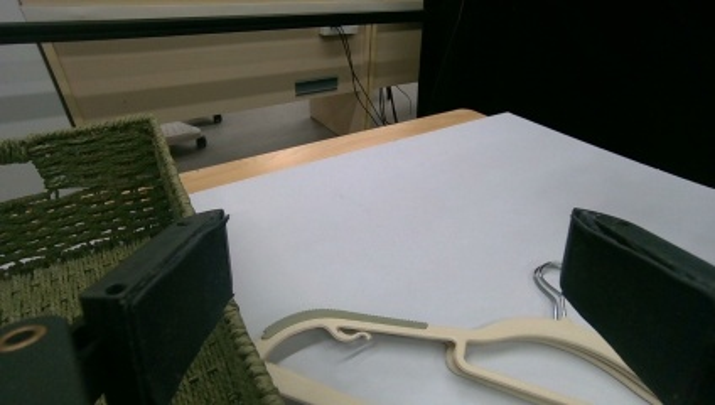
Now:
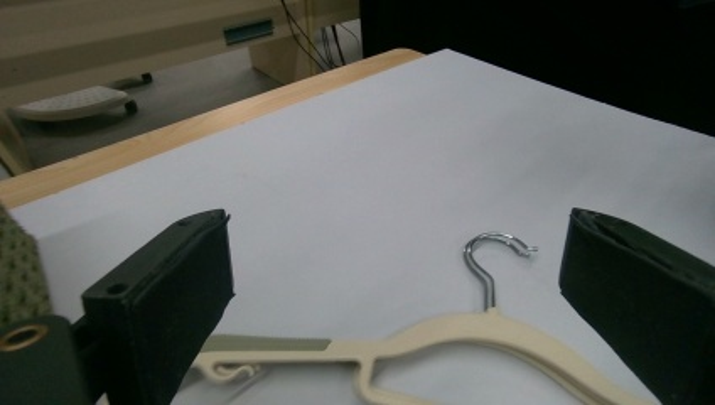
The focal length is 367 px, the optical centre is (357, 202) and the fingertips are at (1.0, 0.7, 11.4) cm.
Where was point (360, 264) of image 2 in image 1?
[446, 272]
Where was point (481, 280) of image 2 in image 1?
[551, 298]
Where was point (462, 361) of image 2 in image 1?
[540, 355]
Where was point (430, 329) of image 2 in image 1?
[511, 326]
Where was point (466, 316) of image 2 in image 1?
[541, 320]
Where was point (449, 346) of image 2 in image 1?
[527, 344]
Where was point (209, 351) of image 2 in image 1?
[332, 319]
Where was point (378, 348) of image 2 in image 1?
[469, 334]
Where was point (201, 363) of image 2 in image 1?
[327, 326]
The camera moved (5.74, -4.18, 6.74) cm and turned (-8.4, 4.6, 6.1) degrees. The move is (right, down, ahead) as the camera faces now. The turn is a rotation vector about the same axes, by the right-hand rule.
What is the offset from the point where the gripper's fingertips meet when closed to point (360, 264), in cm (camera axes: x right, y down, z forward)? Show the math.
In image 1: (446, 272)
Lens distortion: small
With the camera's turn undone = (446, 272) rotated by (8.4, -4.6, -6.1) degrees = (418, 209)
Shift in x = 418 - 360 = 58 px
Pixels from centre = 418 - 357 = 61 px
Depth = (focal length * move right - pixels from centre * move ahead) / shift = (367 * 5.74 - 61 * 6.74) / 58 = (2106.58 - 411.14) / 58 = 1695.44 / 58 = 29.2 cm
Right of the camera = (x - centre x) * depth / focal length = (360 - 357) * 29.2 / 367 = 0.2 cm
Down from the camera = (y - centre y) * depth / focal length = (264 - 202) * 29.2 / 367 = 4.9 cm
Offset = (right, down, depth) - fingertips = (0.2, 4.9, 29.2) - (1.0, 0.7, 11.4) = (-0.8, 4.2, 17.8) cm
Would the fingertips close on that exact spot? no
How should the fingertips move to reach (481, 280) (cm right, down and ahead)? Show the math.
In image 1: (551, 298)
Lens distortion: small
With the camera's turn undone = (551, 298) rotated by (8.4, -4.6, -6.1) degrees = (517, 222)
Shift in y = 222 - 280 = -58 px
Pixels from centre = 222 - 202 = 20 px
Depth = (focal length * move down - pixels from centre * move ahead) / shift = (367 * (-4.18) - 20 * 6.74) / (-58) = (-1534.06 - 134.8) / (-58) = -1668.86 / (-58) = 28.8 cm
Right of the camera = (x - centre x) * depth / focal length = (481 - 357) * 28.8 / 367 = 9.7 cm
Down from the camera = (y - centre y) * depth / focal length = (280 - 202) * 28.8 / 367 = 6.1 cm
Offset = (right, down, depth) - fingertips = (9.7, 6.1, 28.8) - (1.0, 0.7, 11.4) = (8.7, 5.4, 17.4) cm
Would the fingertips close on that exact spot? no
